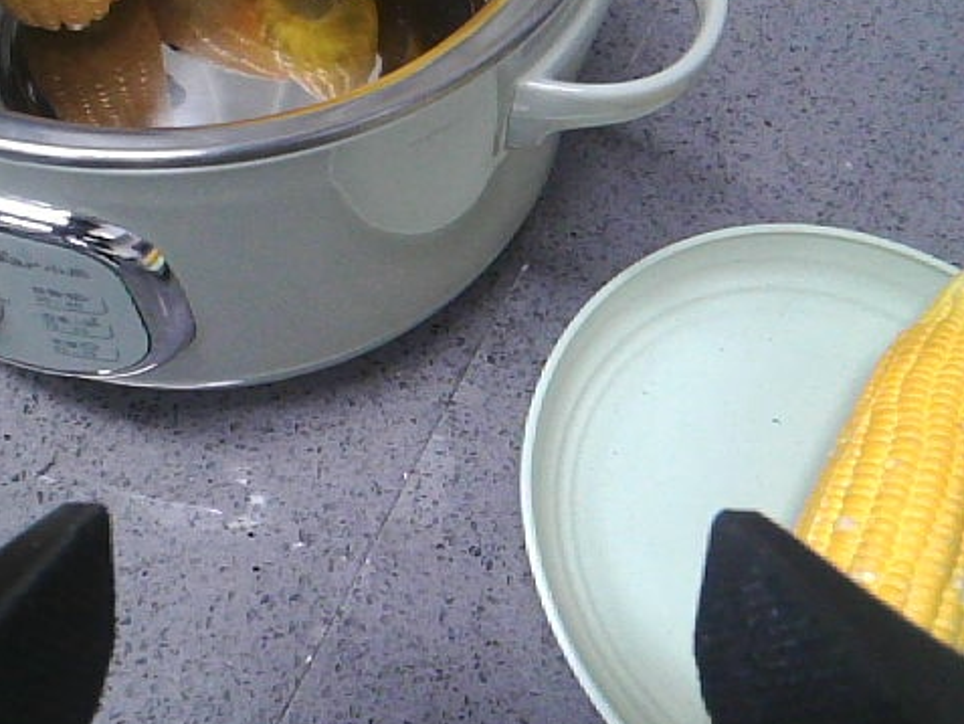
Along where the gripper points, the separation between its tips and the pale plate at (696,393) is 20.3 cm.
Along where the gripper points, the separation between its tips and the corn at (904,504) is 14.0 cm.
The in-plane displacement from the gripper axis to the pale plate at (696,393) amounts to 9.5 cm right and 6.9 cm down.
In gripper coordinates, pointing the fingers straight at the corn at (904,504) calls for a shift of 13.6 cm right and 7.4 cm down.
